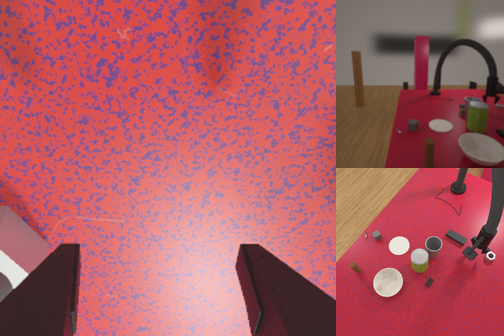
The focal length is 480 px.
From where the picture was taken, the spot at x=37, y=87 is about 5.4 in away.
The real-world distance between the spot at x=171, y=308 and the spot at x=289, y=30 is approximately 4.6 in.
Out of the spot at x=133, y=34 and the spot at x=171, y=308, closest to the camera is the spot at x=133, y=34.
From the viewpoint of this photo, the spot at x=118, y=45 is 5.3 in away.
